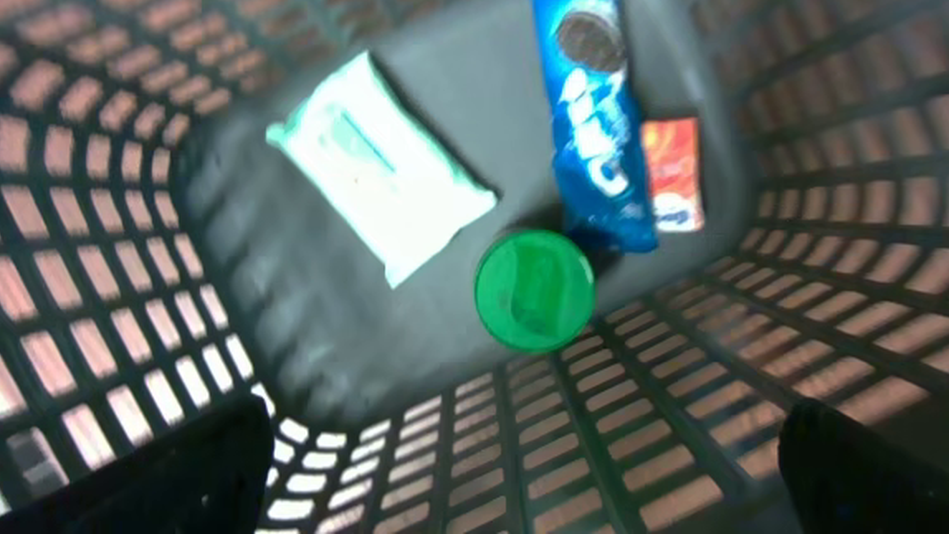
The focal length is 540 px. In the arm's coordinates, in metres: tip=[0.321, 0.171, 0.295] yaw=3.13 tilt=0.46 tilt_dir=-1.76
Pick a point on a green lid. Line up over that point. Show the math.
Green lid: at (536, 293)
Spot straight below the gripper: (489, 298)
Offset right in the image ≈ 0.025 m
Offset up in the image ≈ 0.003 m
Image right, in the arm's axes = (cos(yaw), sin(yaw)) = (cos(3.13), sin(3.13)) = (-1.000, 0.012)
Image up, in the arm's axes = (-sin(yaw), cos(yaw)) = (-0.012, -1.000)
Move = offset right * image right + offset up * image up = 0.025 * (-1.000, 0.012) + 0.003 * (-0.012, -1.000) = (-0.025, -0.003) m
New position = tip + move = (0.321, 0.171) + (-0.025, -0.003) = (0.296, 0.168) m
Distance to move = sqrt((-0.025)^2 + (-0.003)^2) = 0.025 m
Lined up before moving (within 0.02 m)? 0.025 >= 0.02, so no
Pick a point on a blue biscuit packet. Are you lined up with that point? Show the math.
Blue biscuit packet: at (597, 162)
Spot straight below the gripper: (489, 298)
Offset right in the image ≈ 0.068 m
Offset up in the image ≈ 0.080 m
Image right, in the arm's axes = (cos(yaw), sin(yaw)) = (cos(3.13), sin(3.13)) = (-1.000, 0.012)
Image up, in the arm's axes = (-sin(yaw), cos(yaw)) = (-0.012, -1.000)
Move = offset right * image right + offset up * image up = 0.068 * (-1.000, 0.012) + 0.080 * (-0.012, -1.000) = (-0.069, -0.079) m
New position = tip + move = (0.321, 0.171) + (-0.069, -0.079) = (0.252, 0.092) m
Distance to move = sqrt((-0.069)^2 + (-0.079)^2) = 0.105 m
Lined up (within 0.02 m)? 0.105 >= 0.02, so no
